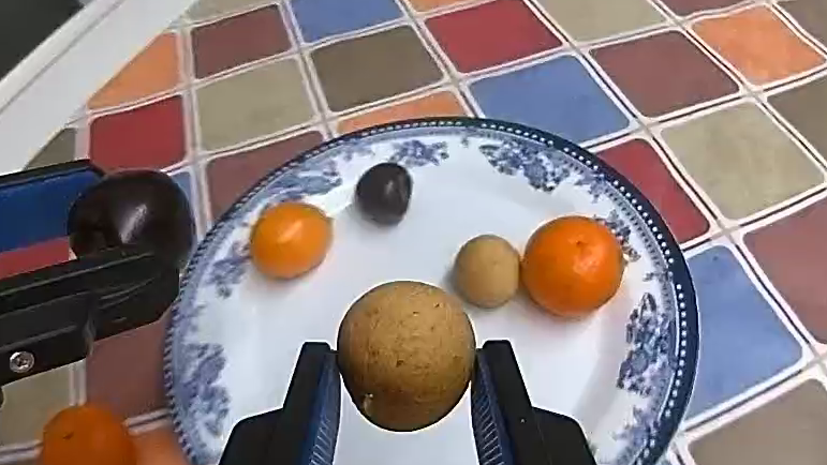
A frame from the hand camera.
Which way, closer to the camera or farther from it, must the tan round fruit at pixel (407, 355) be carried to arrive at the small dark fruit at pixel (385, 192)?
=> farther
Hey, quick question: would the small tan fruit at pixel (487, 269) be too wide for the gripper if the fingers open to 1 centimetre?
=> yep
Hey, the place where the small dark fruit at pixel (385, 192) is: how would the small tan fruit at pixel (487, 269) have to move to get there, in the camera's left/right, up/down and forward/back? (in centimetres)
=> 4 centimetres to the left, then 3 centimetres up, then 4 centimetres forward
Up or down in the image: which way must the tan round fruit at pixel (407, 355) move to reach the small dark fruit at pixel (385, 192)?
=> up
